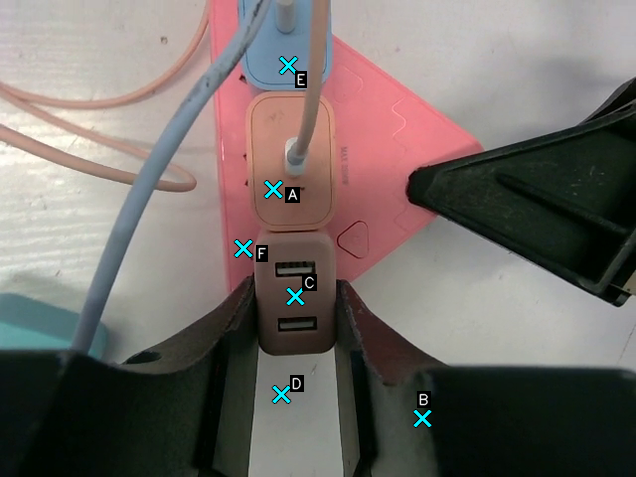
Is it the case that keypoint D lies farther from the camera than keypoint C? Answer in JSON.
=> {"answer": true}
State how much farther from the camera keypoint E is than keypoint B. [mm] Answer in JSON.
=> {"answer_mm": 80}
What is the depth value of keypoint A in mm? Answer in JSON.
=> {"answer_mm": 119}
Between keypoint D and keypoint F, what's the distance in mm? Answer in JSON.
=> {"answer_mm": 95}
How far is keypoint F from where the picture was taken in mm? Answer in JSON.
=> {"answer_mm": 159}
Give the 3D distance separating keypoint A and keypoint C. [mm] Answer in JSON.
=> {"answer_mm": 34}
